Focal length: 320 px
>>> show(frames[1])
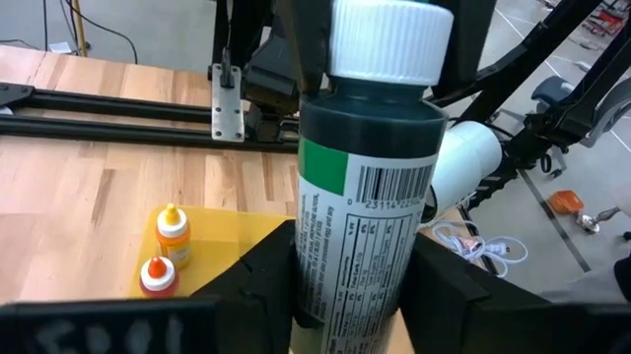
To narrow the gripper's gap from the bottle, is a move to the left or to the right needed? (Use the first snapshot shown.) Left.
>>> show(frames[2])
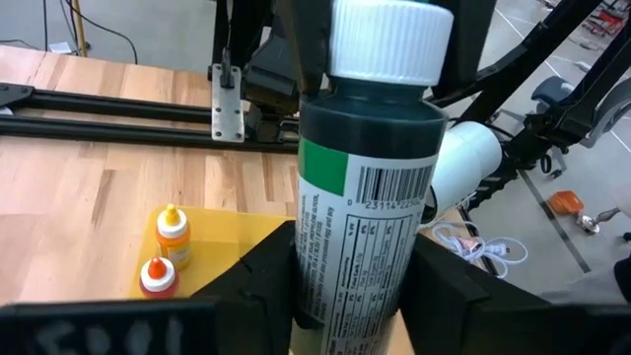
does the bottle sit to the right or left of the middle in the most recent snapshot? Left.
